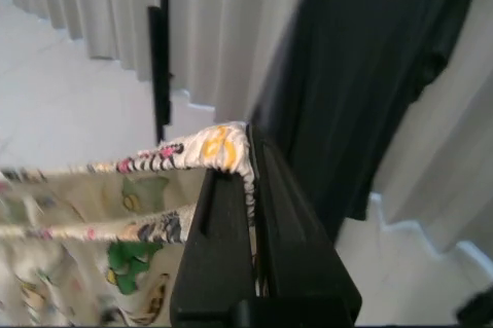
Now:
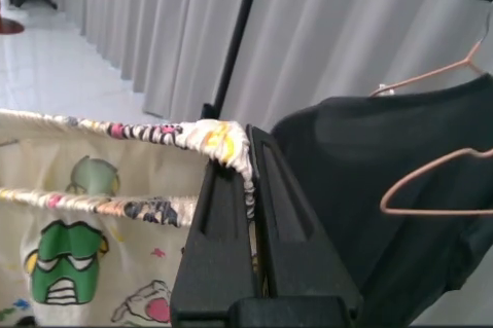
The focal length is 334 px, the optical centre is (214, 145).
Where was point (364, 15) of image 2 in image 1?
out of view
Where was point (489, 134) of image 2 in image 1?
out of view
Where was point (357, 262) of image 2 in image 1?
[362, 128]
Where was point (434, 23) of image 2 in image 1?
out of view
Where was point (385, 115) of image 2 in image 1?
out of view
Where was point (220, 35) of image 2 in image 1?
out of view
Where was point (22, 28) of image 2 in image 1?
out of view
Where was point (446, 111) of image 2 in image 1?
out of view
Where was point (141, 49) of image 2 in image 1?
out of view
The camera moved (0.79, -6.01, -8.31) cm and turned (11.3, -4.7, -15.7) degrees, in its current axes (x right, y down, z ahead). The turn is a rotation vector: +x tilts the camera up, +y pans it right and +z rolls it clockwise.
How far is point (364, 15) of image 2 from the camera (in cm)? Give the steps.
Match in image 1: out of view, so can't triangulate
Estimated depth ≈ 106.7 cm
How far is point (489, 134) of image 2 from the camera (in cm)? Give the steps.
Match in image 1: out of view, so can't triangulate
Estimated depth ≈ 43.1 cm
